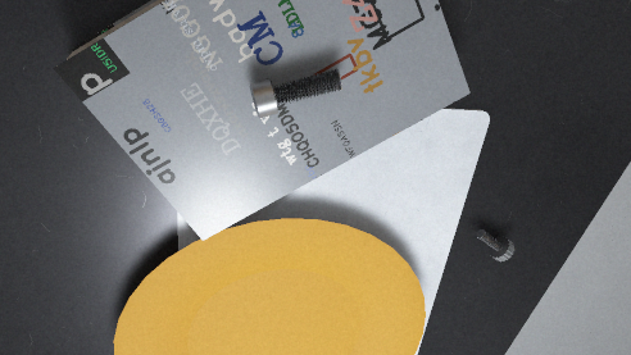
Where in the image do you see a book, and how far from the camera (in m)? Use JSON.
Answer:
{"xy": [246, 39], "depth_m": 0.262}

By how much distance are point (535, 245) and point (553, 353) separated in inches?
64.03

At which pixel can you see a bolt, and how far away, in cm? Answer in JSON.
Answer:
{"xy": [293, 90], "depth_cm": 26.5}

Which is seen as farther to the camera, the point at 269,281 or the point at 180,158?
the point at 269,281

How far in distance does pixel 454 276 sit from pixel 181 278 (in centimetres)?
22.1

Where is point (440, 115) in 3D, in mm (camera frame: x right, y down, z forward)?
(84, -41, 340)

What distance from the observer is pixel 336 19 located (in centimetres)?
26.6

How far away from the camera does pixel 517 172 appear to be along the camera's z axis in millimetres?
378

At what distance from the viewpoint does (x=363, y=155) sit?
34.4cm

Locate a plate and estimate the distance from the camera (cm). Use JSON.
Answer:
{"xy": [272, 327], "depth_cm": 40.1}

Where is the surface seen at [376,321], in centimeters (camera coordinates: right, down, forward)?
(5.1, 11.9, 41.4)

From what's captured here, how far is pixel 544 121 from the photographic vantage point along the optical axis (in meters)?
0.36

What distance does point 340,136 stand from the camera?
29.9 cm

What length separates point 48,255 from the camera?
339 millimetres

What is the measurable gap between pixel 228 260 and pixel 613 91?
29.8cm

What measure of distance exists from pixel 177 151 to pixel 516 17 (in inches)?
8.75

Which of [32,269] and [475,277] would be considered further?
[475,277]

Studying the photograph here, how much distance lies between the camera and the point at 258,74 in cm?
27.2

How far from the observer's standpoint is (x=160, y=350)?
1.257 ft

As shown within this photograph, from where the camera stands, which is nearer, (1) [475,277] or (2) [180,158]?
(2) [180,158]
